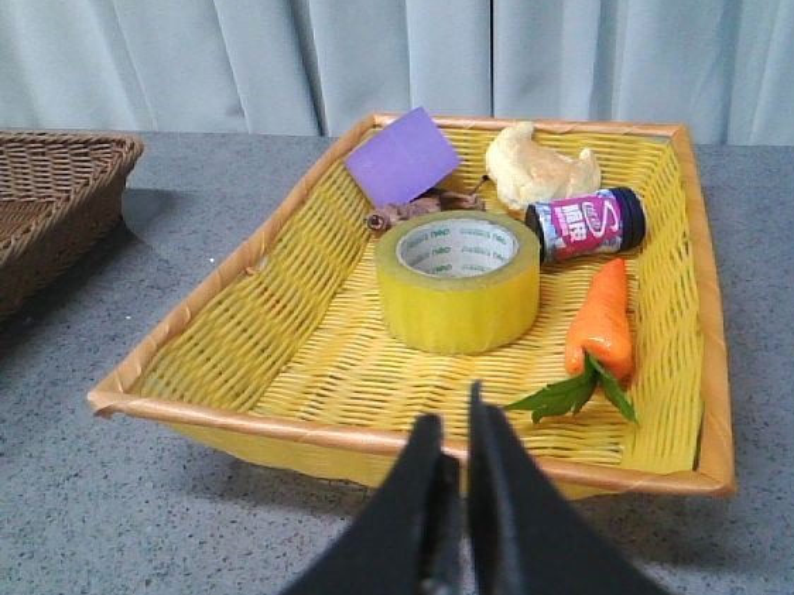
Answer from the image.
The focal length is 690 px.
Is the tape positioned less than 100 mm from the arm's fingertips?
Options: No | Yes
No
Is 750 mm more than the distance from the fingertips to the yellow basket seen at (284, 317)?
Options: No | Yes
Yes
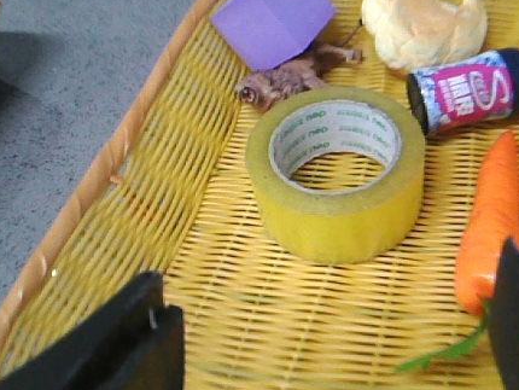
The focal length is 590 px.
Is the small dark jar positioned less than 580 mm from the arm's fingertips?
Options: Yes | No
Yes
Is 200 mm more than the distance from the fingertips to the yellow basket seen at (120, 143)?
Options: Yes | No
No
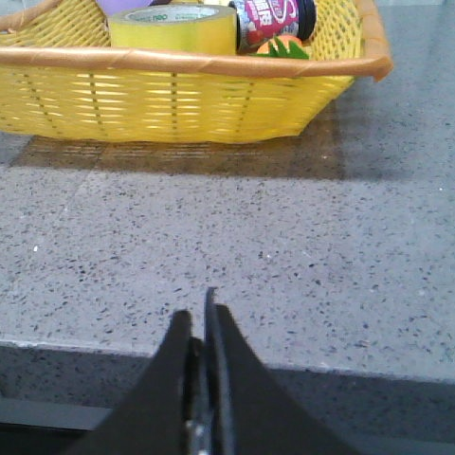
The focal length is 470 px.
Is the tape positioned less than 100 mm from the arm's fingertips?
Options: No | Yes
No
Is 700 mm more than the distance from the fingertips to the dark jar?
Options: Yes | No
Yes
